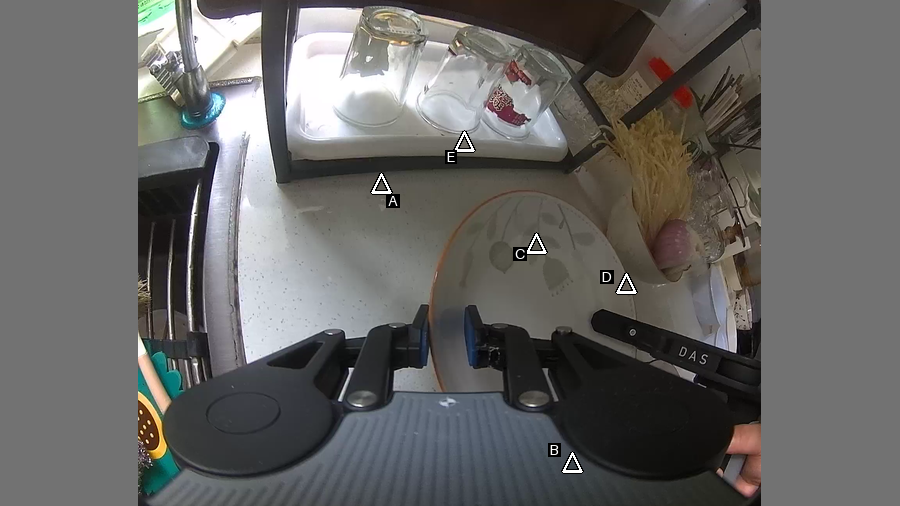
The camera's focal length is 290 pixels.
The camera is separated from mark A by 204 mm.
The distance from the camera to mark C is 216 mm.
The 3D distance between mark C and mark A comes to 124 mm.
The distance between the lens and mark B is 38 mm.
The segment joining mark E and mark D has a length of 177 mm.
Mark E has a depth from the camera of 221 mm.
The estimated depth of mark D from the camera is 210 mm.
